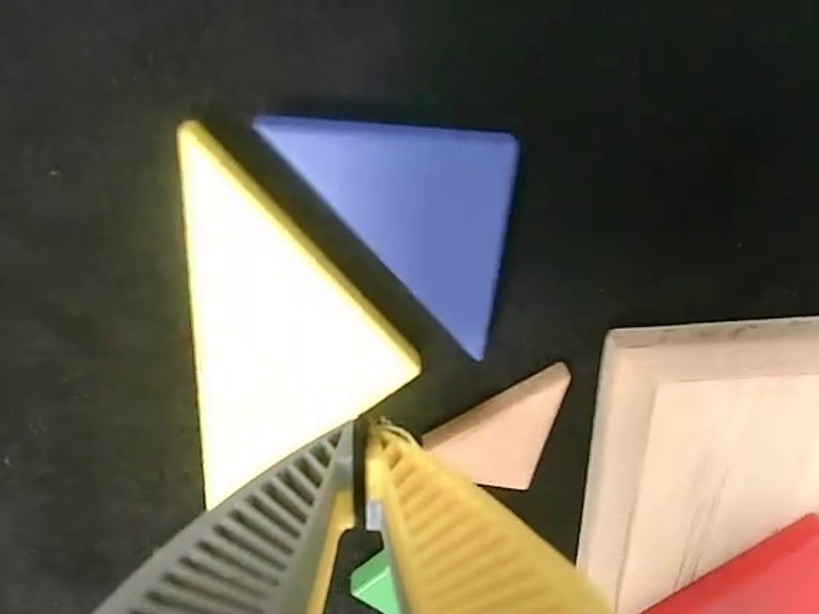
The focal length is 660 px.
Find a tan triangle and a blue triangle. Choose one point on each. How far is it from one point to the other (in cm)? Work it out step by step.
Tan triangle: pixel (497, 440), depth ≈ 15.3 cm
Blue triangle: pixel (423, 194), depth ≈ 12.3 cm
Offset across the image ≈ 5.4 cm
Depth offset = 15.3 - 12.3 = 3.0 cm
Distance = sqrt(offset across the image^2 + depth offset^2) = sqrt(5.4^2 + 3.0^2) = 6.2 cm
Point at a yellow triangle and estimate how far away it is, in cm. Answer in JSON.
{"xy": [297, 355], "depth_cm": 14.1}
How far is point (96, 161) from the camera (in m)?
0.13
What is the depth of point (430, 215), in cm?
12.5
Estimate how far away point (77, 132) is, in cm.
12.3
